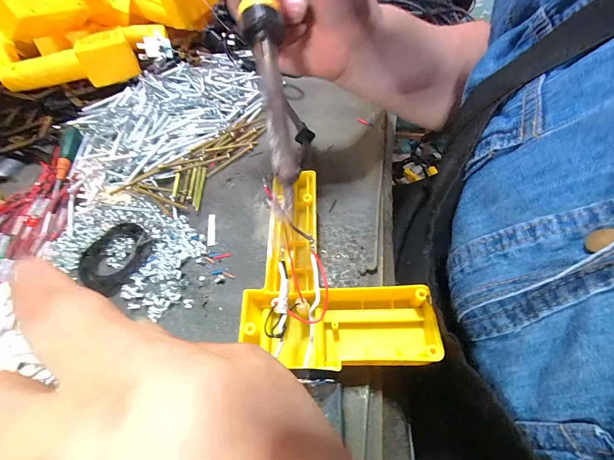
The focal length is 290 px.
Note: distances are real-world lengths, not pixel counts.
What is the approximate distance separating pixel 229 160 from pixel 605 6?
0.274m

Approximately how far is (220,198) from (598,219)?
248mm

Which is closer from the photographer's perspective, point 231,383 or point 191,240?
point 231,383

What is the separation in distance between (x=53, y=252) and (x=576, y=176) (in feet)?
1.172

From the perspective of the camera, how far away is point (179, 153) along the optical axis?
11.94 inches

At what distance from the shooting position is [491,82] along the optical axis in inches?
7.45

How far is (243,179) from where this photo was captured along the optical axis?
0.901 ft

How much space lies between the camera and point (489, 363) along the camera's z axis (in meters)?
0.146

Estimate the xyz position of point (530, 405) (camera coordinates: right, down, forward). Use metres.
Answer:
(0.098, 0.077, 0.127)

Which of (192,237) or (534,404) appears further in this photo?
(192,237)

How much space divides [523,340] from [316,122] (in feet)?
0.911

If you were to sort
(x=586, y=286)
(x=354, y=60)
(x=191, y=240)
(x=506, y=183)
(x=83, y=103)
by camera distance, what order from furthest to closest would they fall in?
(x=83, y=103) > (x=191, y=240) > (x=354, y=60) > (x=506, y=183) > (x=586, y=286)

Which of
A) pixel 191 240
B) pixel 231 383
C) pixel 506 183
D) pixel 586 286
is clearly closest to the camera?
pixel 231 383

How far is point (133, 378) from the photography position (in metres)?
0.077

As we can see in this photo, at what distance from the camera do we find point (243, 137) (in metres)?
0.308

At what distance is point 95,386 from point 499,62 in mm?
268

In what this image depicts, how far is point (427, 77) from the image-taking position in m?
0.260

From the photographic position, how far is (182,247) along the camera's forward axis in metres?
0.240

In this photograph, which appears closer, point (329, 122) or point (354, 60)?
point (354, 60)

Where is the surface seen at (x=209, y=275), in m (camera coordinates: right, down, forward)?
(-0.076, 0.035, 0.226)

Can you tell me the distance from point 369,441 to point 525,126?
0.186 meters

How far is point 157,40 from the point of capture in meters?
0.420

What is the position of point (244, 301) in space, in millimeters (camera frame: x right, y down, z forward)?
(-39, 45, 183)
